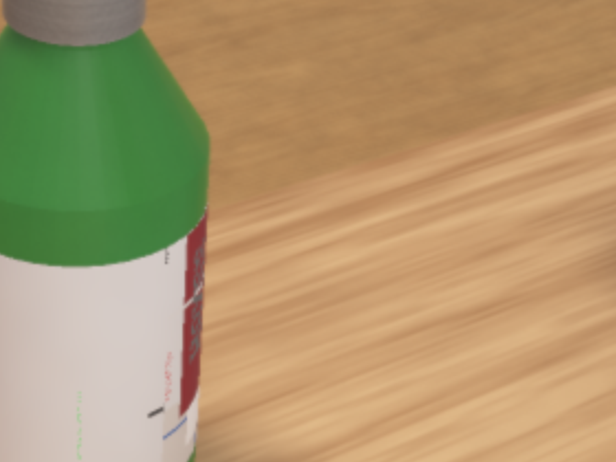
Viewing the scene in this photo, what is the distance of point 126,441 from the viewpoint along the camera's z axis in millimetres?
406

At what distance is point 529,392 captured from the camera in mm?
487

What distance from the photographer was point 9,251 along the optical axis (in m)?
0.374

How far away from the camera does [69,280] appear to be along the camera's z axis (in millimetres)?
376

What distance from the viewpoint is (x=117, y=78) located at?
1.208 ft

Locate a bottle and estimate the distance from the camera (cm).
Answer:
(73, 256), 37.3 cm
